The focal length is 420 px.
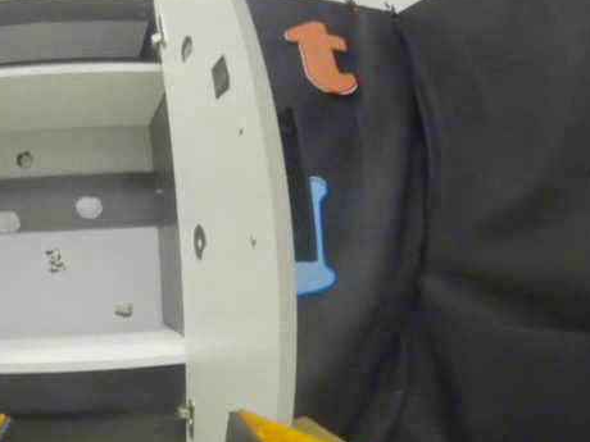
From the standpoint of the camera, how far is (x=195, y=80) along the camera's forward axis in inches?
16.51

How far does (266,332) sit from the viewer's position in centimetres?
29.2

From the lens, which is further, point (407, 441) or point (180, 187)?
point (407, 441)

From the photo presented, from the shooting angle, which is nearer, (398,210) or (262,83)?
(262,83)

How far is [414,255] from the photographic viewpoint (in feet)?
3.815

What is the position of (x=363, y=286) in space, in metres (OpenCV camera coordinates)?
(0.192, 0.187, 1.078)

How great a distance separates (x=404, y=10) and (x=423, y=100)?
38.1 centimetres

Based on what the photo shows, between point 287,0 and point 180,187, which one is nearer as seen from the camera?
point 180,187

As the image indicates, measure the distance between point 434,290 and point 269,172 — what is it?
99.2 cm

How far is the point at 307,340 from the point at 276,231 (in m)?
0.805

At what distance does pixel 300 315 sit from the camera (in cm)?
101.7

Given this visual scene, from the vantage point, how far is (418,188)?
3.871ft

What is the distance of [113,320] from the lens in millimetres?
700

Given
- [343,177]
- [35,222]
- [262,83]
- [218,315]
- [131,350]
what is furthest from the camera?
[343,177]

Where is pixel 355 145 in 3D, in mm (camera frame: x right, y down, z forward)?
(181, -230, 1118)

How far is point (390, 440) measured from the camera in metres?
1.155

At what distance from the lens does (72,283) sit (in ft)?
2.207

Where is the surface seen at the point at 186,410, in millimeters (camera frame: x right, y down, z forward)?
(-121, 278, 464)

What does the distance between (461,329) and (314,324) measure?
17.16 inches

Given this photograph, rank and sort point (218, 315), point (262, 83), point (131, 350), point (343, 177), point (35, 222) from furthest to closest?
1. point (343, 177)
2. point (35, 222)
3. point (131, 350)
4. point (218, 315)
5. point (262, 83)

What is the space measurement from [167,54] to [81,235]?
424 mm

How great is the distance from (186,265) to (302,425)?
71.3 cm

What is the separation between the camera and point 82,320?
0.671m
